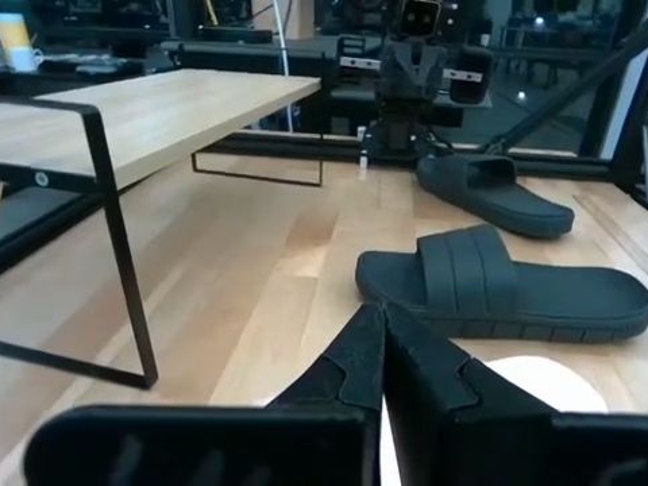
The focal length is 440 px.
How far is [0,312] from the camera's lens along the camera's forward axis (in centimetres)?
36.2

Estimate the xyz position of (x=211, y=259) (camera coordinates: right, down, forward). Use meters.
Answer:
(-0.113, 0.017, 0.445)

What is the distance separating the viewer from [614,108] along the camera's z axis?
67.4cm

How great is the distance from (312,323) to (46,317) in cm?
21.4

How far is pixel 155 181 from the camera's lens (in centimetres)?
63.6

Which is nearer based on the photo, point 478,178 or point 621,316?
point 621,316

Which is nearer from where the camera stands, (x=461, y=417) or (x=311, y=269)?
(x=461, y=417)

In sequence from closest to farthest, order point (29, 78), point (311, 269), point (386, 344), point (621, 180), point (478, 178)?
1. point (386, 344)
2. point (311, 269)
3. point (478, 178)
4. point (621, 180)
5. point (29, 78)

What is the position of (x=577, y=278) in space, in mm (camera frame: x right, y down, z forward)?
(215, 30, 363)

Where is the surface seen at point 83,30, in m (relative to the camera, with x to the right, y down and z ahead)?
(-1.552, -1.370, 2.855)

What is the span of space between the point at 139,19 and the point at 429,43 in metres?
2.934

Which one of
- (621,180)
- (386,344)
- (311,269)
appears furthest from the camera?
(621,180)

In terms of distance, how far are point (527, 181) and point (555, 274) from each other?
35.6 centimetres

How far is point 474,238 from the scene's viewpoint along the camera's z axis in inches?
14.33

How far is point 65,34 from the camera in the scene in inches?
112.12

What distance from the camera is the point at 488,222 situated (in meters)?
0.540

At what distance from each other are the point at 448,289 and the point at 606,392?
12.6 cm

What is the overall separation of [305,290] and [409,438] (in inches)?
12.80

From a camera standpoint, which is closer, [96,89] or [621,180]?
[96,89]

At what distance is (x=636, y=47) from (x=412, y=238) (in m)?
0.442

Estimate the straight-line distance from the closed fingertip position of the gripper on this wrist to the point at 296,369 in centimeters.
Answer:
21.4

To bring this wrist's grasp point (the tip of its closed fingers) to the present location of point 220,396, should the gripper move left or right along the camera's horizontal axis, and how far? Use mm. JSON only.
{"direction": "left", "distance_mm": 81}

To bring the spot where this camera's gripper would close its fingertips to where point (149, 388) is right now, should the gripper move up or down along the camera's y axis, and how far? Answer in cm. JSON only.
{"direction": "down", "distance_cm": 7.6}

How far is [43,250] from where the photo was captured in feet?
1.485

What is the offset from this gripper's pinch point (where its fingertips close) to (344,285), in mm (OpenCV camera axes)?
(6, 19, 297)

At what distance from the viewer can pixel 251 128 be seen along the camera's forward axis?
85.6cm

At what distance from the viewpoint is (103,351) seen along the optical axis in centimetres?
32.3
